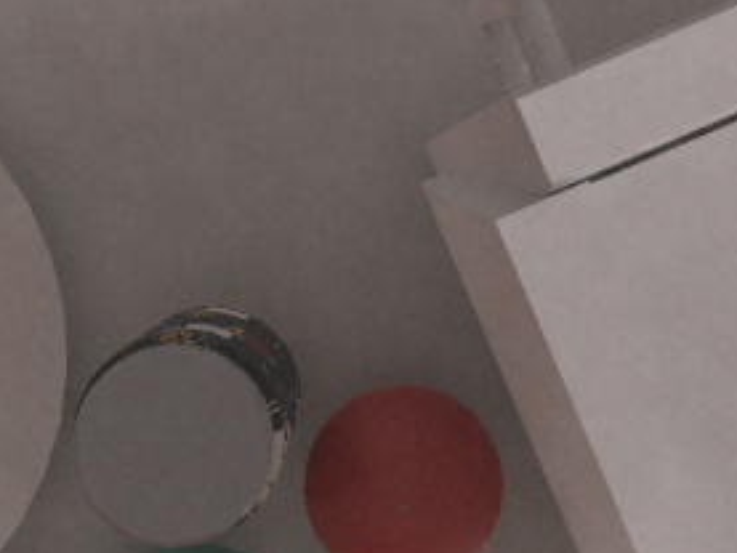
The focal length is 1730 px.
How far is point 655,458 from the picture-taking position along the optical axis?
0.748 feet

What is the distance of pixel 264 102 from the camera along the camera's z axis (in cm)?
71.1

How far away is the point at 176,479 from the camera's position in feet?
1.900

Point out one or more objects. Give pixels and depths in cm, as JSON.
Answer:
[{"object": "jar", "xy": [187, 426], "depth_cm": 57.8}]

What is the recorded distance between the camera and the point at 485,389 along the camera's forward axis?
718mm

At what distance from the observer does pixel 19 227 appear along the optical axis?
27.56 inches
